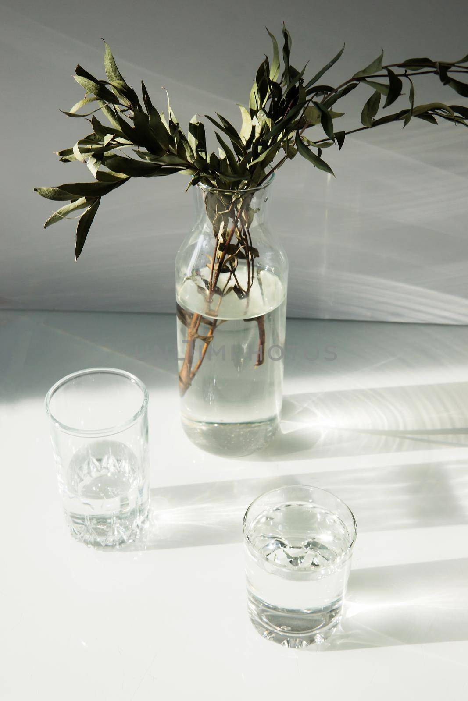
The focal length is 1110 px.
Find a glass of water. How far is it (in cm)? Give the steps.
Pixel: (101, 454)
Endpoints: (93, 369), (108, 545)
Apparent size = sqrt((108 - 93)^2 + (545 - 369)^2) = 177 px
Actual size ≈ 14.1 cm
Distance = focal length * actual size / apparent size = 1110 * 14.1 / 177 = 88.4 cm
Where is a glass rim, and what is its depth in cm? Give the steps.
Pixel: (304, 487)
Endpoints: (243, 515), (355, 525)
Apparent size = sqrt((355 - 243)^2 + (525 - 515)^2) = 112 px
Actual size ≈ 7.9 cm
Distance = focal length * actual size / apparent size = 1110 * 7.9 / 112 = 78.3 cm
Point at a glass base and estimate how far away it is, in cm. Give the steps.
Pixel: (231, 436)
Endpoints: (187, 434), (273, 435)
Apparent size = sqrt((273 - 187)^2 + (435 - 434)^2) = 86 px
Actual size ≈ 7.4 cm
Distance = focal length * actual size / apparent size = 1110 * 7.4 / 86 = 95.5 cm
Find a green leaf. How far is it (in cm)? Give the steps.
Pixel: (137, 167)
Endpoints: (105, 163), (180, 170)
Apparent size = sqrt((180 - 105)^2 + (170 - 163)^2) = 75 px
Actual size ≈ 5.2 cm
Distance = focal length * actual size / apparent size = 1110 * 5.2 / 75 = 77.0 cm
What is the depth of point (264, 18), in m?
0.923
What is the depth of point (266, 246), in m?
0.876
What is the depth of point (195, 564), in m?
0.867
